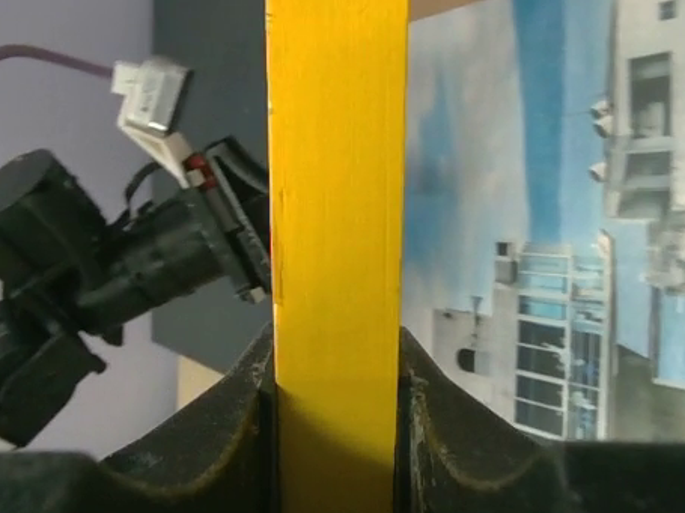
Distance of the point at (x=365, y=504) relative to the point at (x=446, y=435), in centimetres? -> About 3.0cm
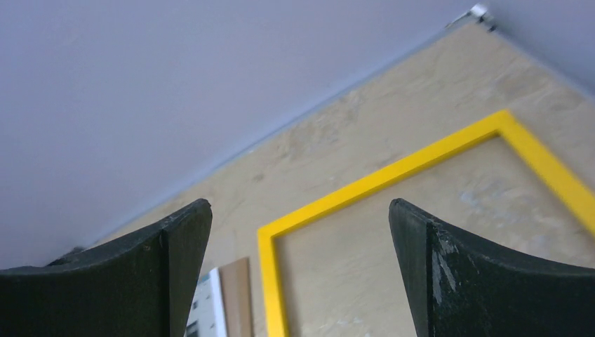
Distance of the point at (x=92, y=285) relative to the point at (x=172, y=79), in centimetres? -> About 44.2cm
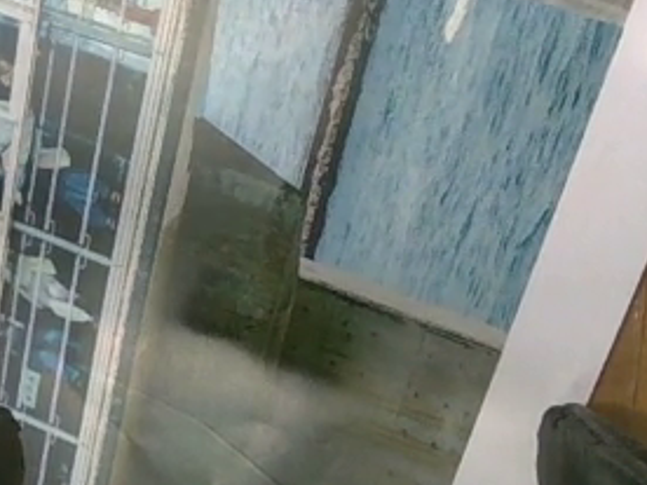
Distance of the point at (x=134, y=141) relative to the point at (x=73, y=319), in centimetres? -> About 3.4cm
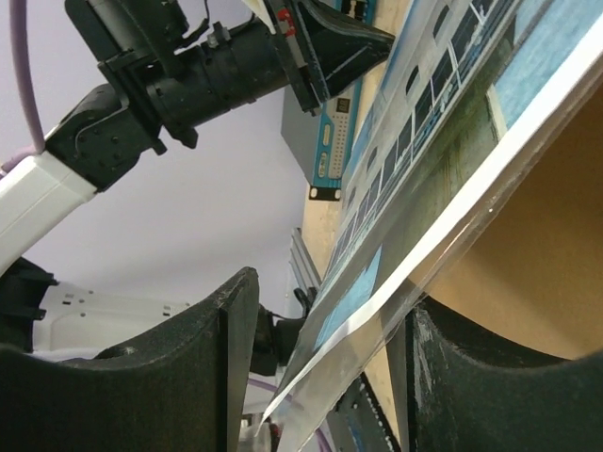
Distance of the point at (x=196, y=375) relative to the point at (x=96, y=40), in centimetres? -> About 30.5cm
